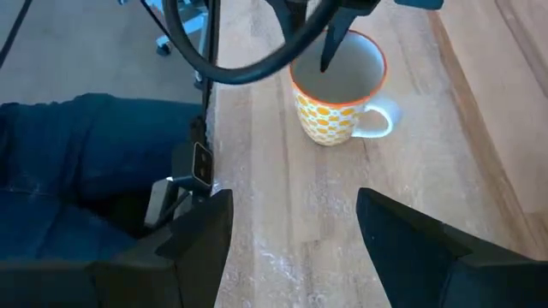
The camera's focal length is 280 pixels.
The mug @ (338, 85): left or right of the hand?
Right
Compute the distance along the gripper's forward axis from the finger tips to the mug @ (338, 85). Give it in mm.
175 millimetres
